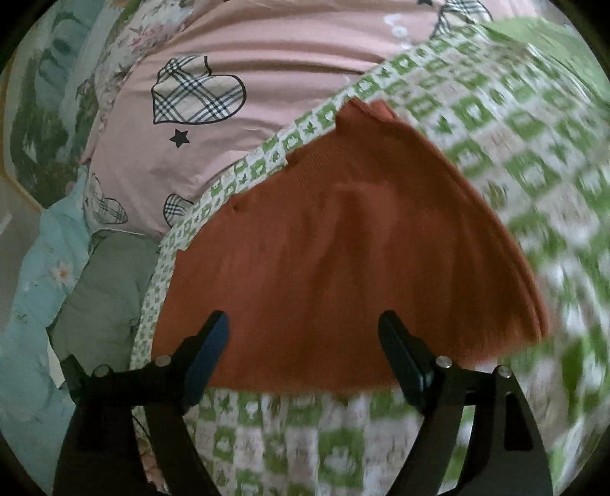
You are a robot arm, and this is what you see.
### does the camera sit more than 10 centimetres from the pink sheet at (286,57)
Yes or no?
yes

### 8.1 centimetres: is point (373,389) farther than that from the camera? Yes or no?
yes

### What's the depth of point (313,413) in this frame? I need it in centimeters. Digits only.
14.5

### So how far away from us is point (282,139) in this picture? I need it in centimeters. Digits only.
39.4

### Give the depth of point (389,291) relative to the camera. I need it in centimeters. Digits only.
15.1

